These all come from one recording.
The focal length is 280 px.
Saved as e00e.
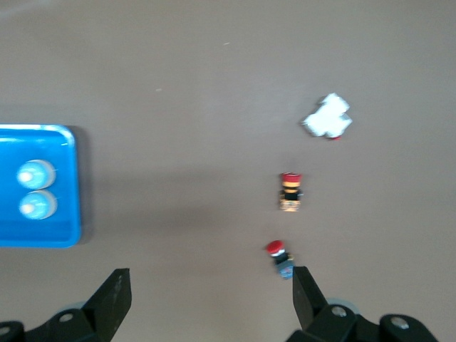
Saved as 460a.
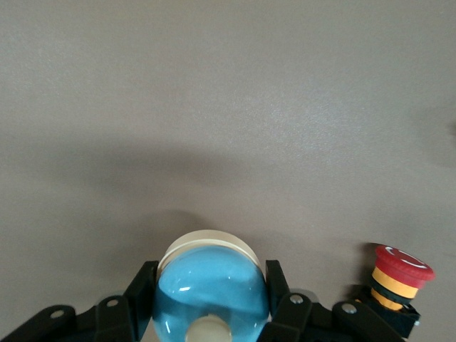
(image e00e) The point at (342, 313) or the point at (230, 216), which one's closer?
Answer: the point at (342, 313)
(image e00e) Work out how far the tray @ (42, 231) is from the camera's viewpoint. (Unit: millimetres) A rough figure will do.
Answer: ~618 mm
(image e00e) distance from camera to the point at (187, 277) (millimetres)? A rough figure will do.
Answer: ~622 mm
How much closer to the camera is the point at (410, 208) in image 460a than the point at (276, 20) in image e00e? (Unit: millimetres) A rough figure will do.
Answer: 334 mm
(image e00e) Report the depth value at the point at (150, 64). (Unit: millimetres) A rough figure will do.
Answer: ~564 mm
